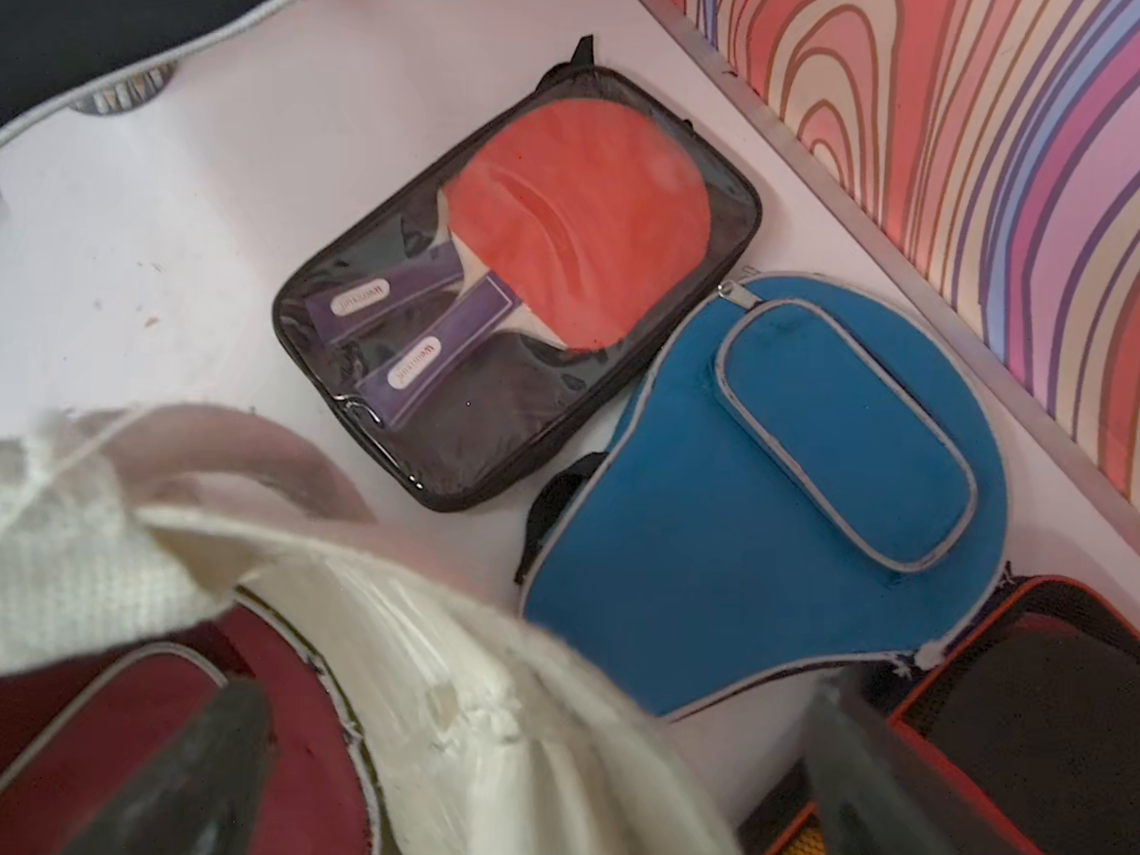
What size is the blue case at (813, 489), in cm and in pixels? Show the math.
Real size ≈ 24.8 cm
Edge pixels: (674, 717), (914, 326)
Size in pixels = √((914 − 674)² + (717 − 326)²) = 459 px
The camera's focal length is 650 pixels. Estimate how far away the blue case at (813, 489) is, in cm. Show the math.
Depth = focal length × real size ÷ size in pixels = 650 × 24.8 ÷ 459 = 35.1 cm
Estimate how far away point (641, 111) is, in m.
0.44
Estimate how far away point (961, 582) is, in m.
0.34
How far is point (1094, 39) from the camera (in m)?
0.32
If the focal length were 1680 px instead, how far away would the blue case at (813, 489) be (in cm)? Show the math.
Depth = focal length × real size ÷ size in pixels = 1680 × 24.8 ÷ 459 = 90.8 cm
